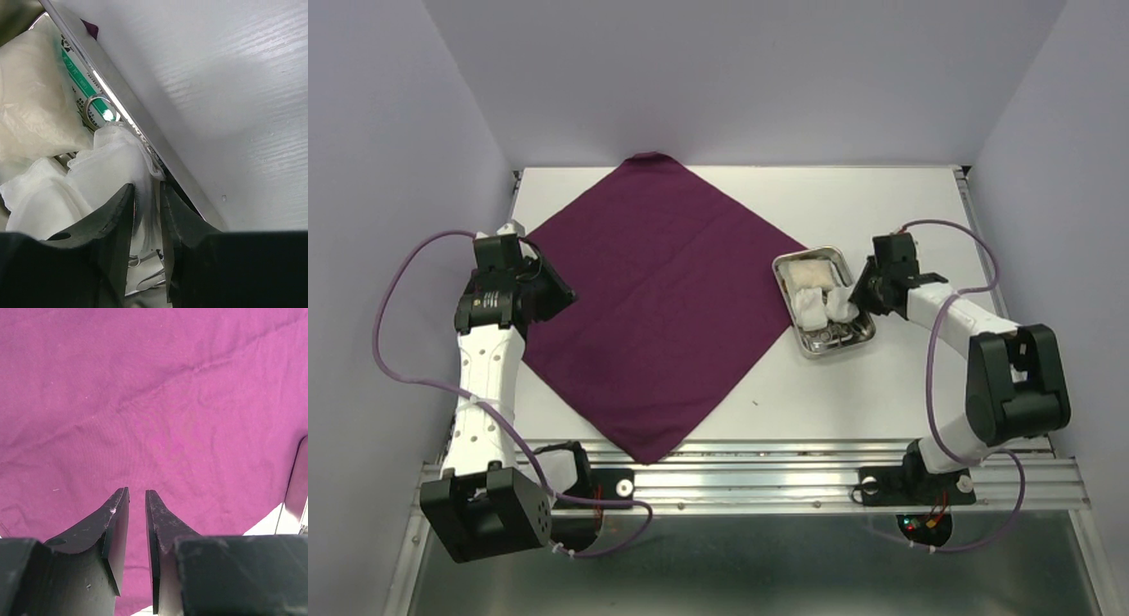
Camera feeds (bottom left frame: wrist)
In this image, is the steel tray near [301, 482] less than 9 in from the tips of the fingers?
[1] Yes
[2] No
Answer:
[2]
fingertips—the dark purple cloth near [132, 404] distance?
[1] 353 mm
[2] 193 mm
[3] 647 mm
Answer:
[2]
